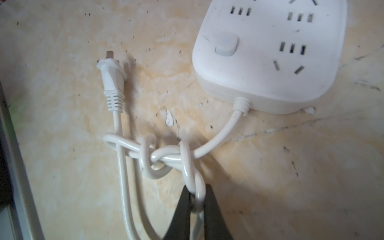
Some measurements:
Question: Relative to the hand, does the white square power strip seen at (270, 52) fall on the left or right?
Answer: right

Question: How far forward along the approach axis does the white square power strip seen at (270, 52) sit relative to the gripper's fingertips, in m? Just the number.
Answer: 0.036

